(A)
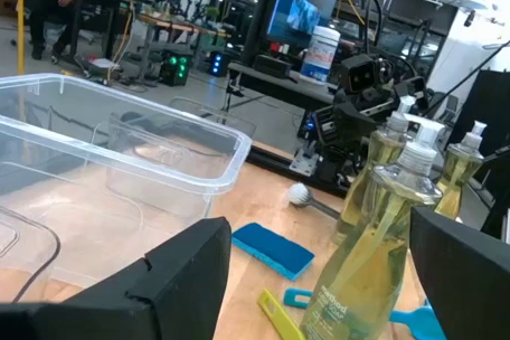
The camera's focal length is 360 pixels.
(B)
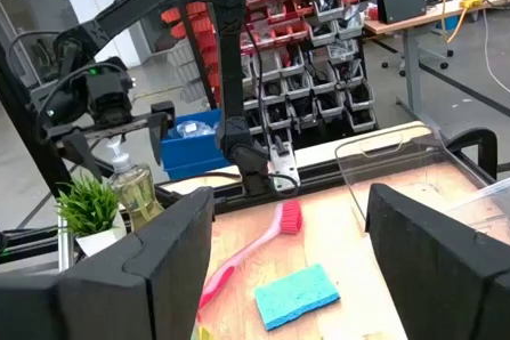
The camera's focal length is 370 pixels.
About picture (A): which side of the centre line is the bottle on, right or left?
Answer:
right
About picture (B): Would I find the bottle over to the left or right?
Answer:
left
